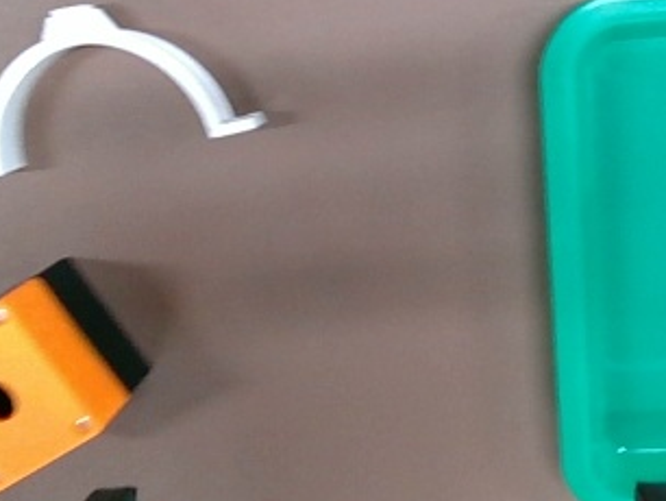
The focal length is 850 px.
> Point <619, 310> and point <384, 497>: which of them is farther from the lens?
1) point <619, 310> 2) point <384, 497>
2)
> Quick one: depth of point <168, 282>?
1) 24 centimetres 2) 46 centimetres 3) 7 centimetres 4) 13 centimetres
2)
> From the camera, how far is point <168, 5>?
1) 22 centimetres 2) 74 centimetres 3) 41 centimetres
3)
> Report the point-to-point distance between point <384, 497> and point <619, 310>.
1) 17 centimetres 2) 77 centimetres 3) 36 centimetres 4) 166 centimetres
1)
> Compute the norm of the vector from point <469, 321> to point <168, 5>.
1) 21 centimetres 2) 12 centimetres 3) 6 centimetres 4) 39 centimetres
1)
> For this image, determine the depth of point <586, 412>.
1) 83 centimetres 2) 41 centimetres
2)
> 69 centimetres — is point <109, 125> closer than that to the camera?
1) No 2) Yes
2)
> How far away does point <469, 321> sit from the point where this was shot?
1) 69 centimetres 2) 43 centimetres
2)
